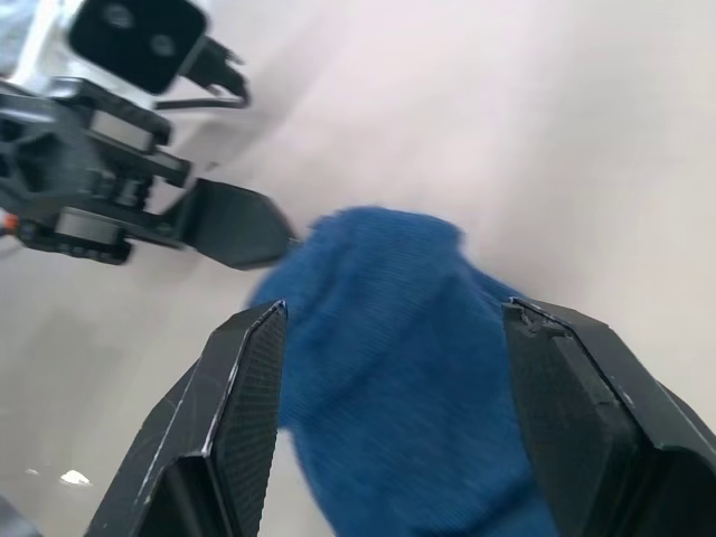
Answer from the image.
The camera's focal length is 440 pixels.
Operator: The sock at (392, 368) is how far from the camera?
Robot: 14.5 centimetres
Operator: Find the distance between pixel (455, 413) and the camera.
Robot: 14.4 centimetres
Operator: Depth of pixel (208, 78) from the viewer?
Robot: 19.8 centimetres
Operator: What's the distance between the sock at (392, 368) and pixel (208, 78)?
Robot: 15.4 centimetres
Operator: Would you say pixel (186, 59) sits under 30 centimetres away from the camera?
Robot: Yes
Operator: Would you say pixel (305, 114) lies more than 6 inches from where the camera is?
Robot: Yes
